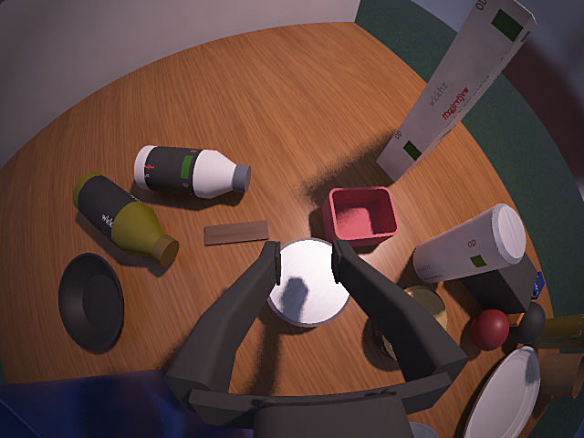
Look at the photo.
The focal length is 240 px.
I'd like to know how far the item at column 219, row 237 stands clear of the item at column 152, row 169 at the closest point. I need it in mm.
30
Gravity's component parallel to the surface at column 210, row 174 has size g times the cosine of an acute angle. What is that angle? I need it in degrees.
51
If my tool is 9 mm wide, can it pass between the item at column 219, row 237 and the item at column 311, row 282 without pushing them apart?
yes
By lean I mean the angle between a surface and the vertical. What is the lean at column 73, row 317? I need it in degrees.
36
